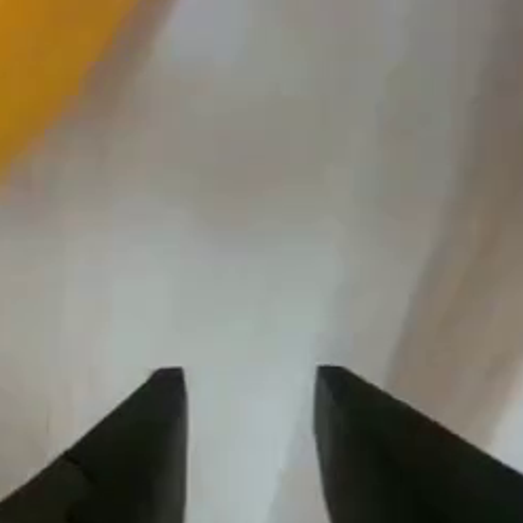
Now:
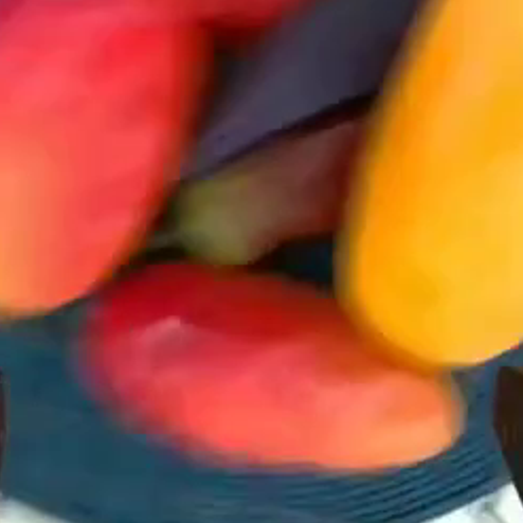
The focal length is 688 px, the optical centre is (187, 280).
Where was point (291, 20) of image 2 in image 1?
out of view
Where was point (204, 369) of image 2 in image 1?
out of view
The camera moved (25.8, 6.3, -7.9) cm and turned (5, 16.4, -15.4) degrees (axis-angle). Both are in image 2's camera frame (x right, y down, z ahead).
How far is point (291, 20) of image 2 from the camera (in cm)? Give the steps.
In image 1: out of view, so can't triangulate
Depth by eye ≈ 18.8 cm
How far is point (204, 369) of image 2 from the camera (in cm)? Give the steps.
In image 1: out of view, so can't triangulate
Depth by eye ≈ 19.6 cm
